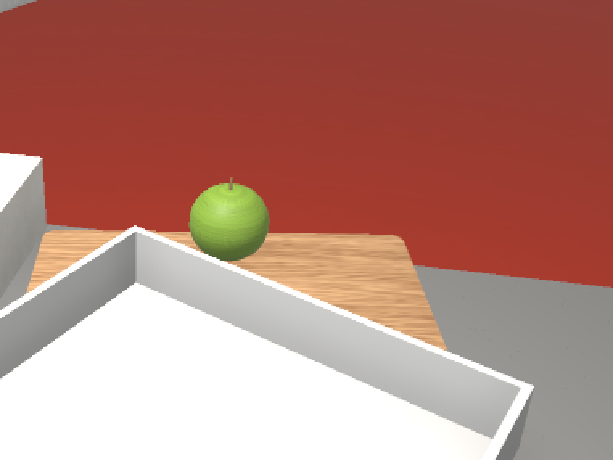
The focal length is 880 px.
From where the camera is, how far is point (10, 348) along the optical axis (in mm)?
596

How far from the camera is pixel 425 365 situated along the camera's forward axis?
1.956 ft

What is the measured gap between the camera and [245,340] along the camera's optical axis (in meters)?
0.66

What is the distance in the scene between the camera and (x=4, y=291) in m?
0.69

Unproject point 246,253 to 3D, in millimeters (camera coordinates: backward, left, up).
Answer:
(-734, 50, -19)

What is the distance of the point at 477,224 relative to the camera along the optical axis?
250.5cm

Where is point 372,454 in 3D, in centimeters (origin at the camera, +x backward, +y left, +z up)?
(-57.2, -4.1, -14.1)

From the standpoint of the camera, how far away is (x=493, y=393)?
578 mm

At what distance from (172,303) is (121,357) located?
0.07 meters

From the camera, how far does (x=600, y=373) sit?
0.67 metres

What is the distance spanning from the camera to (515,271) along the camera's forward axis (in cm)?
231.2

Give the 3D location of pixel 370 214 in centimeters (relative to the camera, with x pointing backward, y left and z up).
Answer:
(-250.2, -18.0, 4.4)

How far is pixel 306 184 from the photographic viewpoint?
262.8 centimetres
